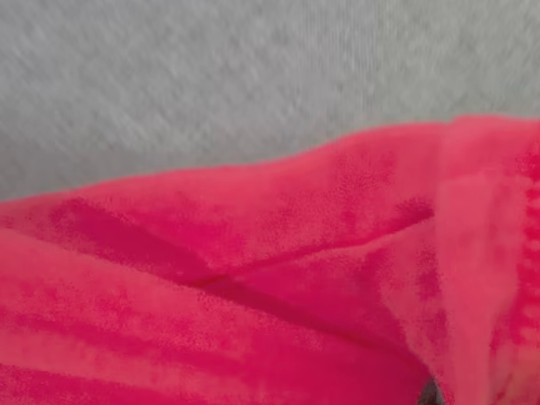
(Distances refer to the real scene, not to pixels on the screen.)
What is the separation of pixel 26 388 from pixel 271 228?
64mm

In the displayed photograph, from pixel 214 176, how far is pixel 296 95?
0.032 meters

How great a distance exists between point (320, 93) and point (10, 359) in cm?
9.0

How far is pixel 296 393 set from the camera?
13.3 cm

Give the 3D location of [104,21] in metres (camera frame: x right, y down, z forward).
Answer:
(-0.038, -0.043, 0.176)

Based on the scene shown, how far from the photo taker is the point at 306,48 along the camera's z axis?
16.2 centimetres

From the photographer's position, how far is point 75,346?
0.476 ft

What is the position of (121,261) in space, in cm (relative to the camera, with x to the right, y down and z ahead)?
(-3.1, 1.3, 14.8)

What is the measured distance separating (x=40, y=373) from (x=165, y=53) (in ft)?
0.261

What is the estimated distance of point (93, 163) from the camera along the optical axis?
16.7cm

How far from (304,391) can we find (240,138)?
0.063m

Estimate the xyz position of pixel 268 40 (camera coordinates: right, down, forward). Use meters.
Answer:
(0.000, -0.039, 0.165)

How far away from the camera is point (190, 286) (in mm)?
142

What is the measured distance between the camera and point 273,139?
158 mm

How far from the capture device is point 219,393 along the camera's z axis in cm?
13.8

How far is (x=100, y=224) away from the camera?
15.0 cm

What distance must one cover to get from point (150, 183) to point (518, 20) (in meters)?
0.096

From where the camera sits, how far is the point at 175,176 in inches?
5.74
